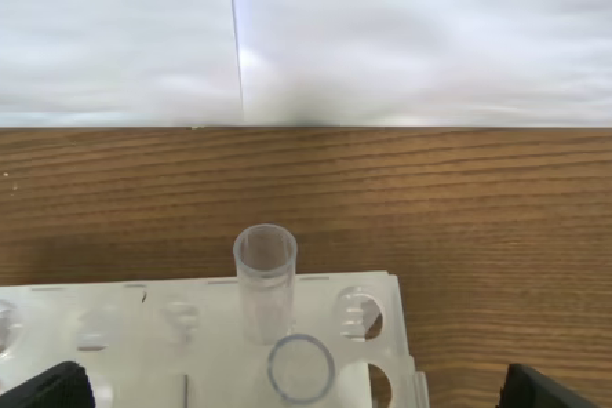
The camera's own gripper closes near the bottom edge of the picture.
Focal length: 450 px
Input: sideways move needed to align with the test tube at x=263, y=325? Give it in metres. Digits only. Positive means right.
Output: -0.011
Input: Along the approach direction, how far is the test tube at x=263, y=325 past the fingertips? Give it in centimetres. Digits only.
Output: 4.8
